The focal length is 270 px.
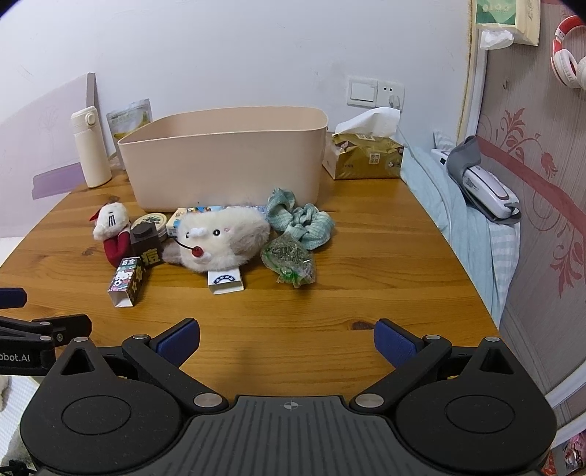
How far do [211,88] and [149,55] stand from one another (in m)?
0.238

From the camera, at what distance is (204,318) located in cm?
23.5

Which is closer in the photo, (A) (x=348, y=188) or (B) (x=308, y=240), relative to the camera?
(B) (x=308, y=240)

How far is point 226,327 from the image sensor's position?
0.747 feet

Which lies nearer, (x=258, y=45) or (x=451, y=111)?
(x=258, y=45)

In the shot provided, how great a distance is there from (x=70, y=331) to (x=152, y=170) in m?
0.249

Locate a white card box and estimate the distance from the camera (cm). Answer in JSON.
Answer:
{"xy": [225, 282], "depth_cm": 25.1}

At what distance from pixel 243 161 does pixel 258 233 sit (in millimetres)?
117

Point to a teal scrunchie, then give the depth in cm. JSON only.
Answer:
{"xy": [300, 219], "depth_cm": 32.6}

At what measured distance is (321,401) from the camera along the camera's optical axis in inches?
2.25

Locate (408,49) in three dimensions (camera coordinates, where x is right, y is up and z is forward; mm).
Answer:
(339, 601, 565)

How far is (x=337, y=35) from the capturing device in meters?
0.556

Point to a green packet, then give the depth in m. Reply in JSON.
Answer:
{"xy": [289, 262], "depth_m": 0.249}

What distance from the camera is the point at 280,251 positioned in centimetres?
25.7

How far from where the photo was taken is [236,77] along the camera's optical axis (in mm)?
635

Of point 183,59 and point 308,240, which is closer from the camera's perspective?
point 308,240

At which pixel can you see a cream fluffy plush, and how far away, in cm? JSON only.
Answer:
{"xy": [219, 238], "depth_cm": 24.7}

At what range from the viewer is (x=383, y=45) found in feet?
1.852

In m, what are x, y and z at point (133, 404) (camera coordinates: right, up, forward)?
(-0.036, -0.034, 0.049)

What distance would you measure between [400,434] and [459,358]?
0.162 ft

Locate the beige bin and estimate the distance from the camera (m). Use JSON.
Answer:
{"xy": [227, 157], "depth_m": 0.302}

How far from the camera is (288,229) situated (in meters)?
0.296
